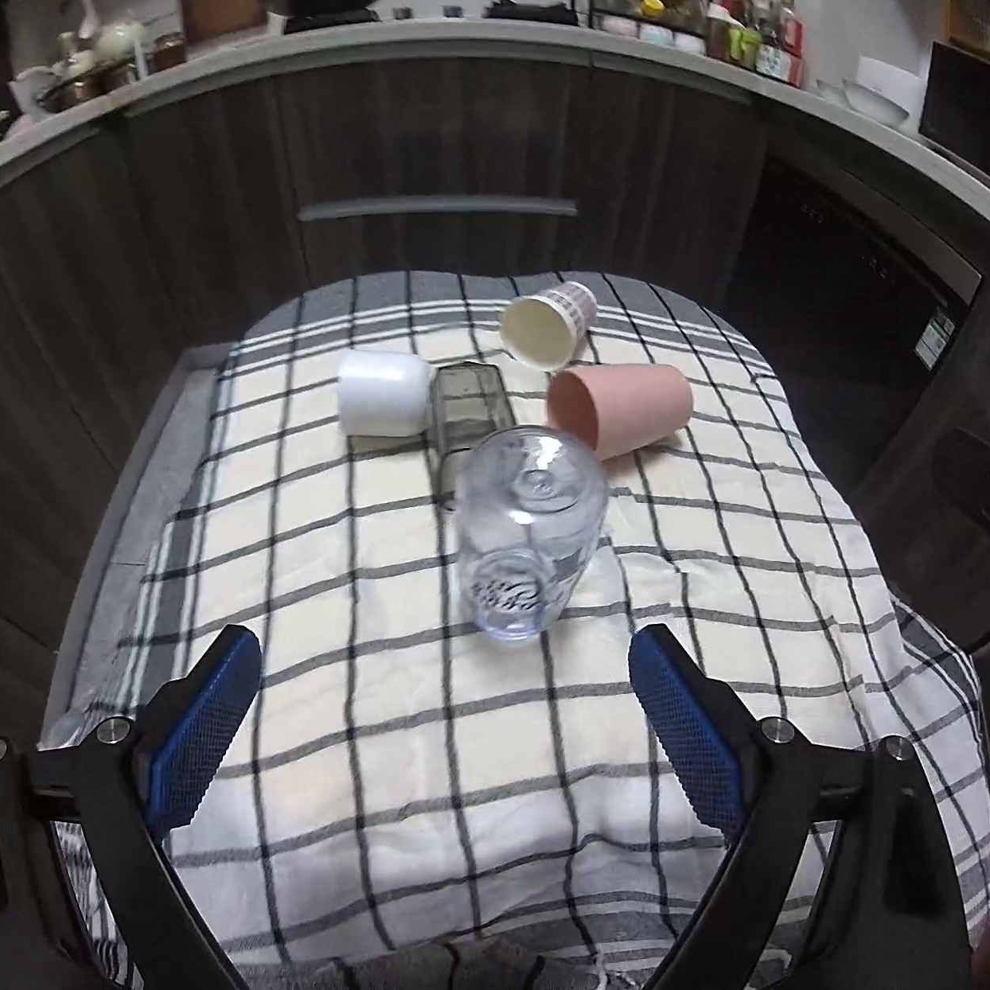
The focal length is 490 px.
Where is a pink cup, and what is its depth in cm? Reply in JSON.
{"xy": [616, 410], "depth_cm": 32.4}
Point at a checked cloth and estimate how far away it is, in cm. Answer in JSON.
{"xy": [417, 779], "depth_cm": 23.7}
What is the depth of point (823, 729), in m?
0.231
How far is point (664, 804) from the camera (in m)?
0.220
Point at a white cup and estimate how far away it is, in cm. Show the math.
Pixel: (381, 391)
Endpoints: (338, 392), (427, 397)
Size in the image = √((427 − 338)² + (397 − 392)²) = 89 px
Real size ≈ 6.5 cm
Depth = focal length × real size ÷ size in the image = 490 × 6.5 ÷ 89 = 35.8 cm
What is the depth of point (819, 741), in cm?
22.7
